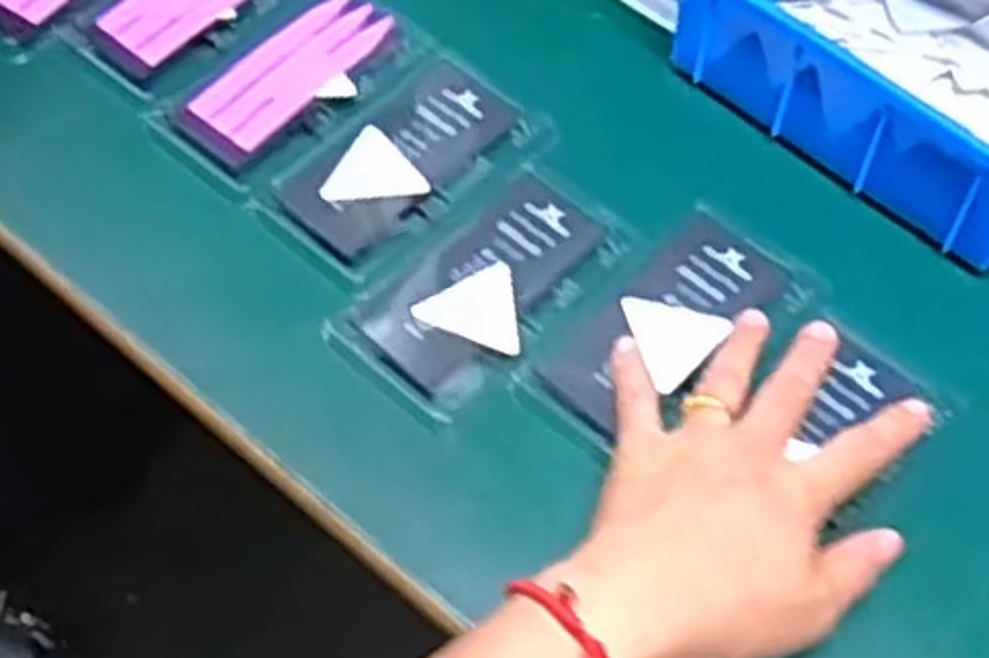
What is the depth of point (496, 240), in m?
0.538
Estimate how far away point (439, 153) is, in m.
0.569
